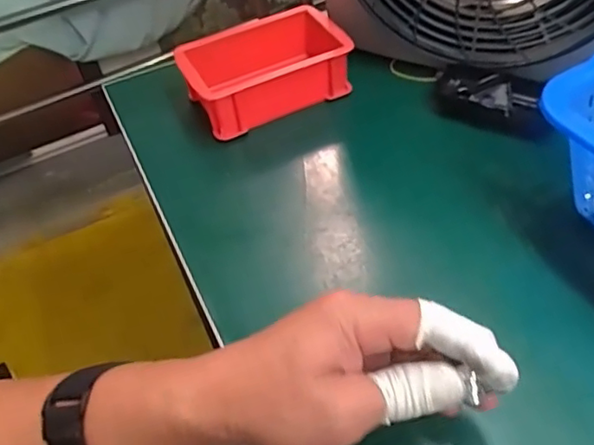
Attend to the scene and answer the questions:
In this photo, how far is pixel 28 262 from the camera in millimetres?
1692

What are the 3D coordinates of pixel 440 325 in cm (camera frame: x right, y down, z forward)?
(6.8, 4.8, 28.1)

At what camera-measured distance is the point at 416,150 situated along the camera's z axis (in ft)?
1.704

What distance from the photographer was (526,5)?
50.4 centimetres

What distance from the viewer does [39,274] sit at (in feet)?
5.615

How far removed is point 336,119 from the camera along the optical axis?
571 millimetres

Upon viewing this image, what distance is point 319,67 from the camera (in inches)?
21.05

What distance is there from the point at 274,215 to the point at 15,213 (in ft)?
4.508

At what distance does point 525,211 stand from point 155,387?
0.306 m

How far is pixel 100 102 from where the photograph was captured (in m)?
1.597

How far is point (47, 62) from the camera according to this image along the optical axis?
147.1cm

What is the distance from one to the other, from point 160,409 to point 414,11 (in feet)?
1.376

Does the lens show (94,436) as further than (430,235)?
No

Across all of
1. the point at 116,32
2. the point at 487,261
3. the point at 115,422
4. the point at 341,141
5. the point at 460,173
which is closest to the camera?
the point at 115,422

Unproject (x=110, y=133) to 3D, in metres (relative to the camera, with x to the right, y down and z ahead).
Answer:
(-0.516, -0.251, 1.674)

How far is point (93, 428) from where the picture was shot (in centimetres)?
29.9

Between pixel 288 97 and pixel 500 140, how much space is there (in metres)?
0.194

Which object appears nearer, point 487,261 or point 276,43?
point 487,261

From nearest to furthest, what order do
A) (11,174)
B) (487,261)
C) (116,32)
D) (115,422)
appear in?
1. (115,422)
2. (487,261)
3. (116,32)
4. (11,174)

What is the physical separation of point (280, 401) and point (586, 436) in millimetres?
206

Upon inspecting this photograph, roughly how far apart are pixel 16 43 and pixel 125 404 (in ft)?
4.446

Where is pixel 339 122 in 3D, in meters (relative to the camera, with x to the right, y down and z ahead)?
(0.042, -0.097, 0.569)
